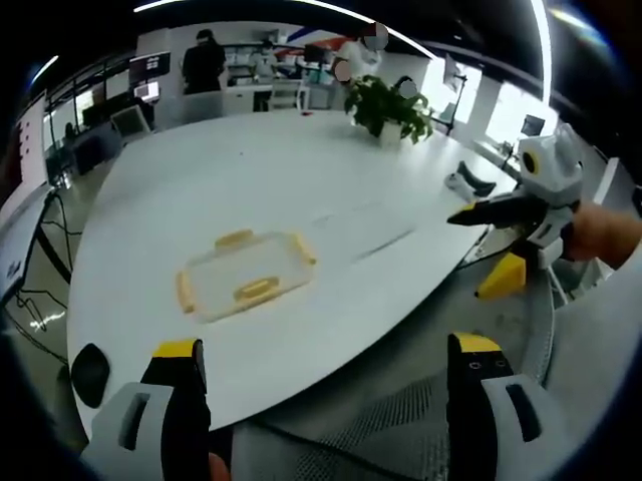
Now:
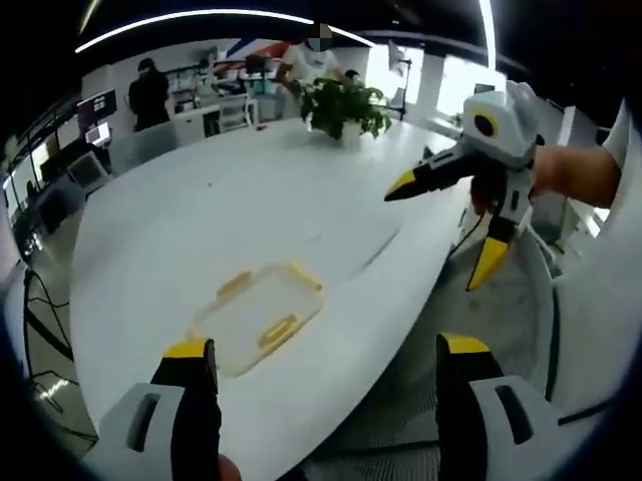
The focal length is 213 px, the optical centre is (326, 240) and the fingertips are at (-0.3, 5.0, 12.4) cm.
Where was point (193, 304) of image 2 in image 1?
[189, 250]
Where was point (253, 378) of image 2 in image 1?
[224, 327]
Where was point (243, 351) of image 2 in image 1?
[221, 300]
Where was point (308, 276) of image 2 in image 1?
[306, 249]
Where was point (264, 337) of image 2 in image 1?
[241, 290]
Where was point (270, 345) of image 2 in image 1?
[247, 300]
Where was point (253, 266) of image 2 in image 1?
[257, 228]
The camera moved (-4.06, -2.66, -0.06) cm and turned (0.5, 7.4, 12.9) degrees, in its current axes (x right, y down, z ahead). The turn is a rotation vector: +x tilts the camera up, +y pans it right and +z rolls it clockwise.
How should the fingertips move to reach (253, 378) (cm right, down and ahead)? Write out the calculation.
In image 1: (224, 327)
Lens distortion: large, but it mostly cancels out here
With the camera's turn undone = (224, 327) rotated by (-0.5, -7.4, -12.9) degrees = (212, 361)
Disparity in x = 212 - 253 = -41 px
Pixels from centre = 212 - 326 = -114 px
Depth = (focal length · move right - pixels from centre · move ahead) / disparity = (213 · (-4.06) - (-114) · (-0.06)) / (-41) = (-864.78 - 6.84) / (-41) = -871.62 / (-41) = 21.3 cm
Right of the camera ≈ -9.1 cm
Down from the camera ≈ 17.1 cm
Offset = (right, down, depth) - fingertips = (-9.1, 17.1, 21.3) - (-0.3, 5.0, 12.4) = (-8.8, 12.1, 8.9) cm
Between the fingers? no
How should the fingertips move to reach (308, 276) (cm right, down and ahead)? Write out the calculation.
In image 1: (306, 249)
Lens distortion: small
With the camera's turn undone = (306, 249) rotated by (-0.5, -7.4, -12.9) degrees = (281, 259)
Disparity in x = 281 - 308 = -27 px
Pixels from centre = 281 - 326 = -45 px
Depth = (focal length · move right - pixels from centre · move ahead) / disparity = (213 · (-4.06) - (-45) · (-0.06)) / (-27) = (-864.78 - 2.7) / (-27) = -867.48 / (-27) = 32.1 cm
Right of the camera = (x - centre x) · depth / focal length = (308 - 326) · 32.1 / 213 = -2.7 cm
Down from the camera = (y - centre y) · depth / focal length = (276 - 240) · 32.1 / 213 = 5.4 cm
Offset = (right, down, depth) - fingertips = (-2.7, 5.4, 32.1) - (-0.3, 5.0, 12.4) = (-2.4, 0.4, 19.7) cm
Between the fingers? no
